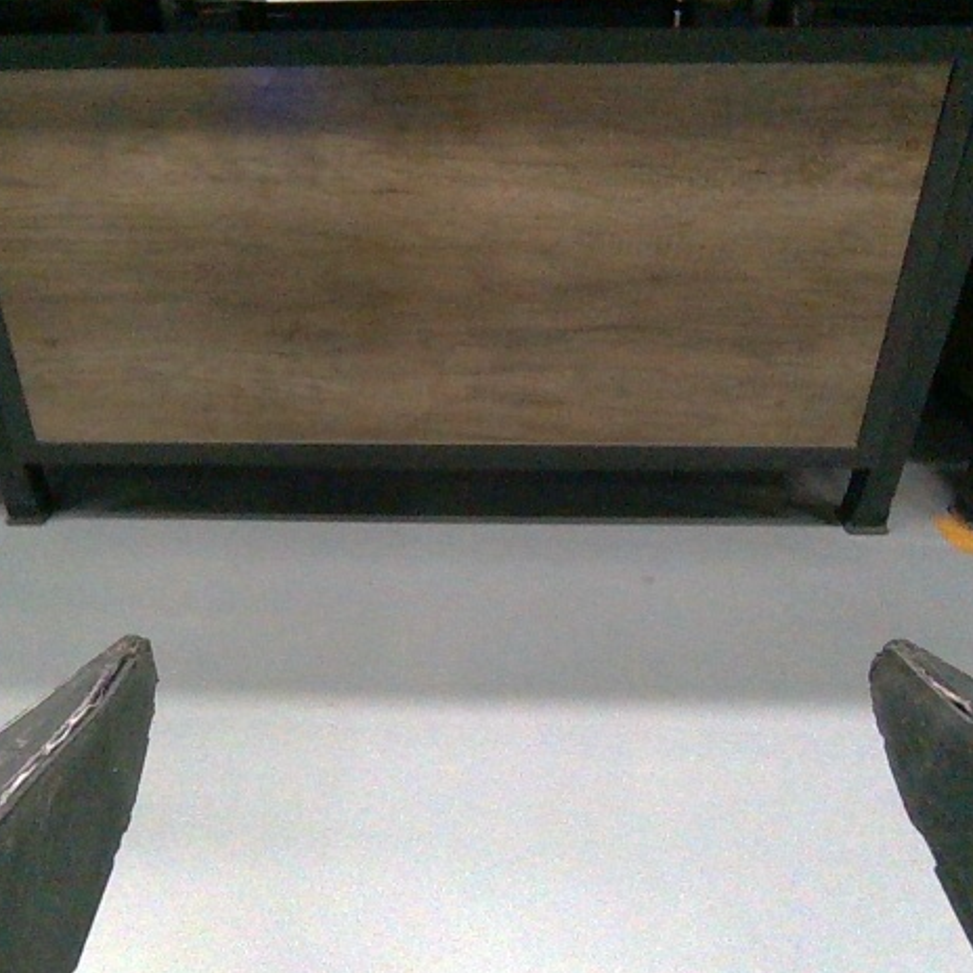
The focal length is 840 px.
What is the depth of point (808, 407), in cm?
92.9
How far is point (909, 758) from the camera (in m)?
0.09
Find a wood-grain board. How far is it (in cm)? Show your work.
Pixel: (644, 252)
Edge pixels: (446, 68), (446, 441)
Size in the image = 441 - 68 = 373 px
Real size ≈ 38.8 cm
Depth = focal length × real size / size in the image = 840 × 38.8 / 373 = 87.4 cm
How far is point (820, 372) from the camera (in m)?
0.91
